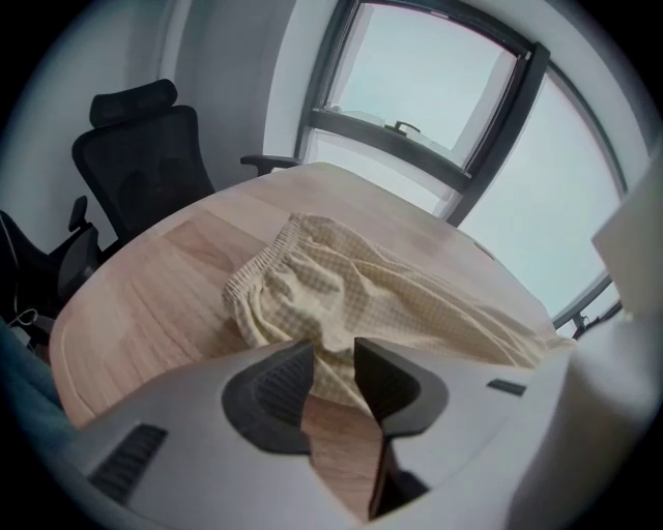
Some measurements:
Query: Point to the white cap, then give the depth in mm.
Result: no white cap in view
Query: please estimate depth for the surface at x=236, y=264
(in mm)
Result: 151
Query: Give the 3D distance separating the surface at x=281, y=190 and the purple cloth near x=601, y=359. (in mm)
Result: no purple cloth in view
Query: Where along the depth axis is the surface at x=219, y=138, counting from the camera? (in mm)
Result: 561
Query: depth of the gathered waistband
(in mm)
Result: 126
